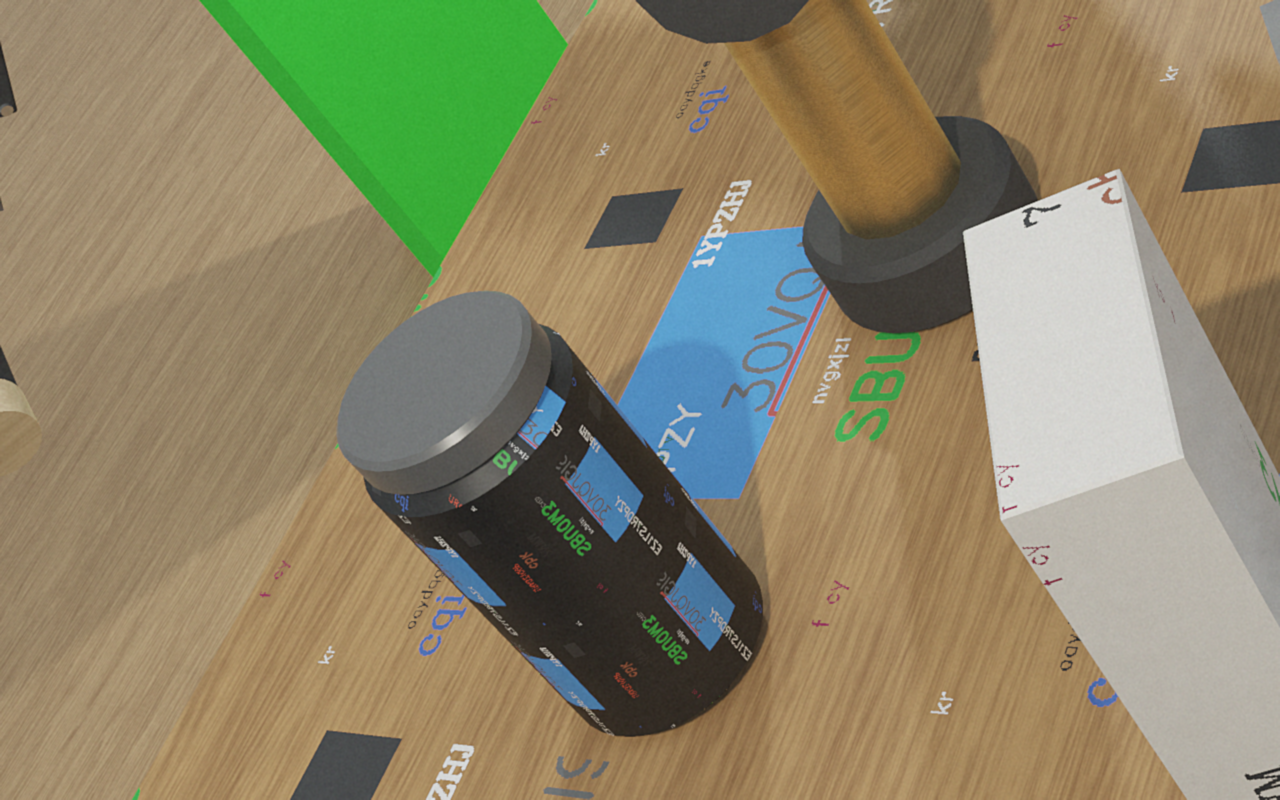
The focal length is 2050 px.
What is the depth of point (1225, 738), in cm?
45.5
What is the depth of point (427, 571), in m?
0.790
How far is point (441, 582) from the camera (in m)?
0.781
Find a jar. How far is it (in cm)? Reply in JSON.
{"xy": [550, 513], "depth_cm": 59.8}
